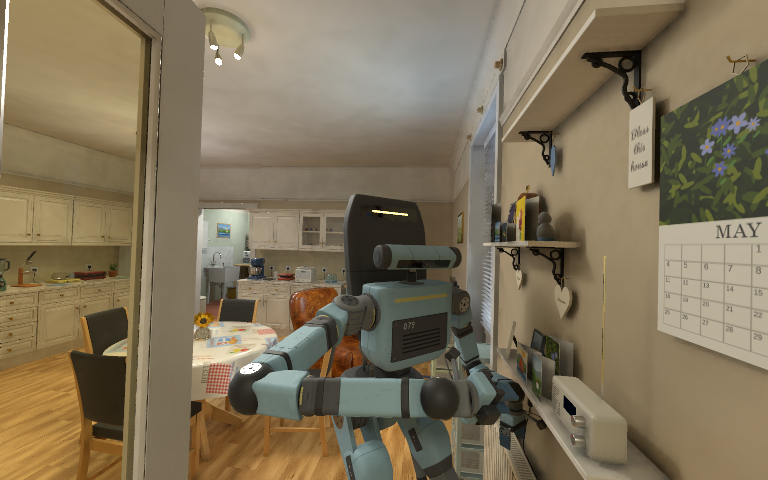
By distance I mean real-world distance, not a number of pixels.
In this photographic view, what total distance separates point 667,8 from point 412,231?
1.01 metres

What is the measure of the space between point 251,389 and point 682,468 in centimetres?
80.0

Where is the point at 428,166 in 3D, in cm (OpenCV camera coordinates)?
(74.1, -122.3, 510.5)

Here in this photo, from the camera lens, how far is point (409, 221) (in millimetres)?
1400

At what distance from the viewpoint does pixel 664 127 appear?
22.39 inches

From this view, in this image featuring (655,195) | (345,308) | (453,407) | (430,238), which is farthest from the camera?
(430,238)

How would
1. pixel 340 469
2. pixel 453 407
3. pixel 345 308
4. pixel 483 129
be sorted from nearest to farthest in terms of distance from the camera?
pixel 453 407
pixel 345 308
pixel 340 469
pixel 483 129

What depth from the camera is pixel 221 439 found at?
2.33 meters

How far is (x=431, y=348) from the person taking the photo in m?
1.19

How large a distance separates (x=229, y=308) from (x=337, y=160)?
284.0 cm

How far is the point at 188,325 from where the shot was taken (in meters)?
0.66

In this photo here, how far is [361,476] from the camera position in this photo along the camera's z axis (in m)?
1.06

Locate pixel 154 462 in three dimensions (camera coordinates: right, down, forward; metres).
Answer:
(-0.433, 0.420, 0.579)

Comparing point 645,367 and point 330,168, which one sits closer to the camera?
point 645,367

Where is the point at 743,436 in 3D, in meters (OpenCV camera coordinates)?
(0.509, 0.278, 0.434)

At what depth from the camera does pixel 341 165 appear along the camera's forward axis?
206.83 inches

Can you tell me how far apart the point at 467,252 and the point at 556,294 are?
2160 millimetres

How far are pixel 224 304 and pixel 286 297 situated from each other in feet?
6.05

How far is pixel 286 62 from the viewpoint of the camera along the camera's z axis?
228.4 cm

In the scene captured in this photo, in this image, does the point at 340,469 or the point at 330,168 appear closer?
the point at 340,469

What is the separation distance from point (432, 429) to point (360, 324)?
624mm

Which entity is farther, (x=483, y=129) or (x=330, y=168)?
(x=330, y=168)

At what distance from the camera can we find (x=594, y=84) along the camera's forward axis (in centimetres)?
80.9
